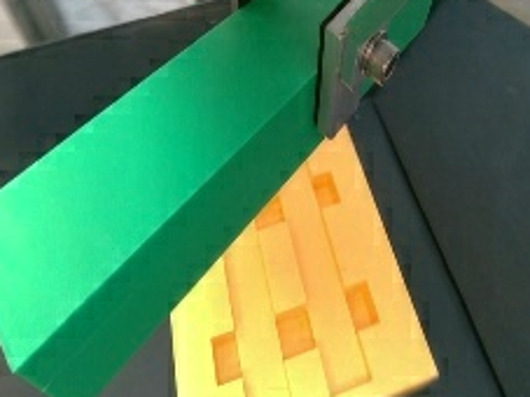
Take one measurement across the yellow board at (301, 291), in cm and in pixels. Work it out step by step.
Real span ≈ 22.5 cm
Edge pixels: (175, 339), (394, 257)
Span in the image = sqrt((394 - 175)^2 + (339 - 257)^2) = 234 px
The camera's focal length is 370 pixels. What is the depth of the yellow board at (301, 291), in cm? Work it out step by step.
Depth = focal length * real span / span in the image = 370 * 22.5 / 234 = 35.6 cm
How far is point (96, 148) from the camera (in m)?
0.110
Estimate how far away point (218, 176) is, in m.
0.110
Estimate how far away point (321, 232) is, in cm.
39.7
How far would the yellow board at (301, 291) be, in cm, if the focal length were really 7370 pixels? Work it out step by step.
Depth = focal length * real span / span in the image = 7370 * 22.5 / 234 = 708.7 cm
